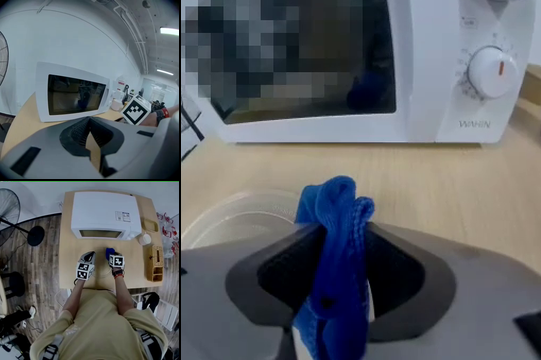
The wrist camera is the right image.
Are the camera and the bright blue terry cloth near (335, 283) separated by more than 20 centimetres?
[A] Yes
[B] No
B
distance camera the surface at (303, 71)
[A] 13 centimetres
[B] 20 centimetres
A
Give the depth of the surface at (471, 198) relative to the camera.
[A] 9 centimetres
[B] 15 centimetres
B
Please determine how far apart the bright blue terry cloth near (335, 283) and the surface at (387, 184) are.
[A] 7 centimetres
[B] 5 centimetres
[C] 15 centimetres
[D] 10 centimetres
D
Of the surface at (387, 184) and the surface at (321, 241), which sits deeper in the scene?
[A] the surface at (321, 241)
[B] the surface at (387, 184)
B
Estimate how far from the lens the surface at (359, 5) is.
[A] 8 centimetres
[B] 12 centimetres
A
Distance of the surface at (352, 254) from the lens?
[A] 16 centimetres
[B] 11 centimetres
B
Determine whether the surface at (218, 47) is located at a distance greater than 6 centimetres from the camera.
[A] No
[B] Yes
B
